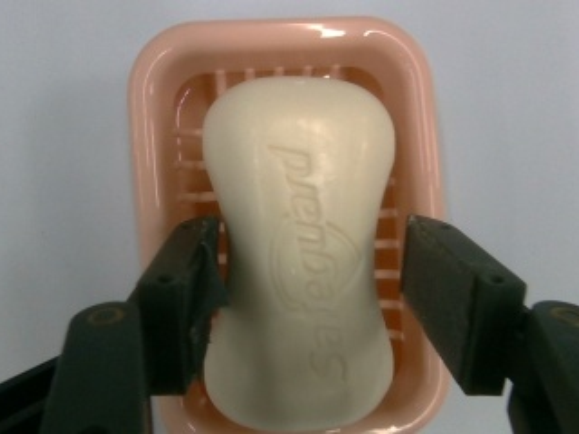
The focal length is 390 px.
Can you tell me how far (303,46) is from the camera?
0.401ft

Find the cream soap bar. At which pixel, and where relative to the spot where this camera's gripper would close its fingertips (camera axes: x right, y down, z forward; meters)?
(303, 263), offset (-0.001, 0.004, -0.022)

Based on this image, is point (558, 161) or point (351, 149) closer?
point (351, 149)

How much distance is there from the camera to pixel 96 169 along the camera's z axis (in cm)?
13.2

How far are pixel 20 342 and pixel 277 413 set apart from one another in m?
0.097

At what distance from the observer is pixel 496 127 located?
156mm

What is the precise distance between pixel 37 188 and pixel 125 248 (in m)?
0.035

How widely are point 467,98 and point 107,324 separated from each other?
148 mm

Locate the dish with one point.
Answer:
[149,89]

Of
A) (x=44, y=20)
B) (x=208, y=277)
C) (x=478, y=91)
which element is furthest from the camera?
(x=478, y=91)

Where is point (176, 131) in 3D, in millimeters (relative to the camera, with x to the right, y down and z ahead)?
(-37, -28, 127)

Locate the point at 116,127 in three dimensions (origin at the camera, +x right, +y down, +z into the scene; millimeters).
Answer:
(-59, -31, 132)

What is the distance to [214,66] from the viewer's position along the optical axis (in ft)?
0.406

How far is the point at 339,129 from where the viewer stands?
0.090 meters

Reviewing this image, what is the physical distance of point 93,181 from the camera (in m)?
0.132

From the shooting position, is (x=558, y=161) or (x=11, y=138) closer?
(x=11, y=138)

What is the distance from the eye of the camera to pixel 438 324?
0.277ft

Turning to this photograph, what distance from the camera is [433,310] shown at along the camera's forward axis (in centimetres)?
8.6

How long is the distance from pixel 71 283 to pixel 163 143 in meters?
0.059
